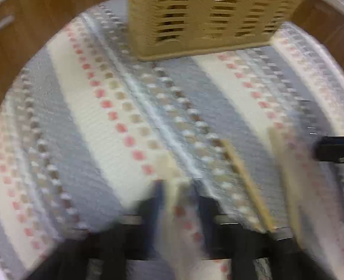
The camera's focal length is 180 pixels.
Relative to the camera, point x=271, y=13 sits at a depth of 5.2 inches.
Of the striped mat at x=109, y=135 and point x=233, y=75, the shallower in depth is the striped mat at x=109, y=135.
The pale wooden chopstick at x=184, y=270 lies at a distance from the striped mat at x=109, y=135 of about 4.8 inches.
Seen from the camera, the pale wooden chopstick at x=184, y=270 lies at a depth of 4.4 inches.
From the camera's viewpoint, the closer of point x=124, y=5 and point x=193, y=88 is point x=193, y=88.
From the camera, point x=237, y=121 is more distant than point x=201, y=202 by 2.3 inches.
